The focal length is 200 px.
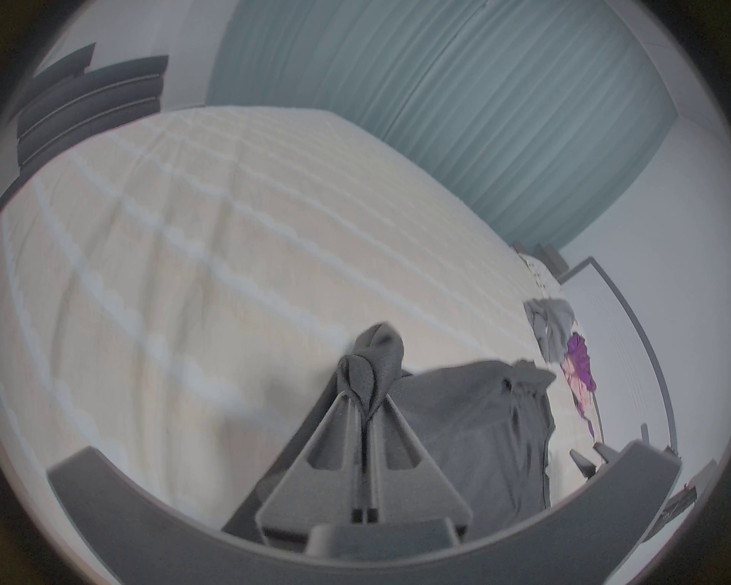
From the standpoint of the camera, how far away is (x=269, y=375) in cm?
11.8

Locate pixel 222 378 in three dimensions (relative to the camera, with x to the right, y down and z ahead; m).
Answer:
(-0.089, 0.054, 0.101)

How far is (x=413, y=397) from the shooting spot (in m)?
0.149

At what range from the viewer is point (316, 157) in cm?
34.4

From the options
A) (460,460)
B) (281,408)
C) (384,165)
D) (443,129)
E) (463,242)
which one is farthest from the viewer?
(443,129)

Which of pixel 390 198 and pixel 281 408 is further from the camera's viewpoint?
pixel 390 198

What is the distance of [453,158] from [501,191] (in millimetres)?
423

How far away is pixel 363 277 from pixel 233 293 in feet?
0.426

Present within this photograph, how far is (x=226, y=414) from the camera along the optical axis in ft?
0.299

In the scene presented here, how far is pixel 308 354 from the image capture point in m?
0.140

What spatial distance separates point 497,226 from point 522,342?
1.335 meters

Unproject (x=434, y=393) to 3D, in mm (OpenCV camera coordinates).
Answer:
(62, 90, 158)

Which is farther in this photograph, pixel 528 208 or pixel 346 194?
pixel 528 208

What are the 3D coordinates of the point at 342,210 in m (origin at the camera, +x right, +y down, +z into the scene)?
(-0.032, -0.118, 0.272)

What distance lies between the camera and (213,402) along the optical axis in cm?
9.1

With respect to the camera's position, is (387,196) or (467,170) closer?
(387,196)

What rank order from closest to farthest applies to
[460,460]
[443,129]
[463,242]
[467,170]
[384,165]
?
[460,460]
[463,242]
[384,165]
[443,129]
[467,170]

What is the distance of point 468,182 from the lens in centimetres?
117.3

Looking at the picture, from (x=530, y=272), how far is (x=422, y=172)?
0.920 meters

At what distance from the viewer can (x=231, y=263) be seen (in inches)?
5.68

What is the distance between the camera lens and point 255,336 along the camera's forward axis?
0.127 metres

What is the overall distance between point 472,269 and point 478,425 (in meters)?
0.342

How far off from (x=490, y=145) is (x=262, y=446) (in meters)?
1.618
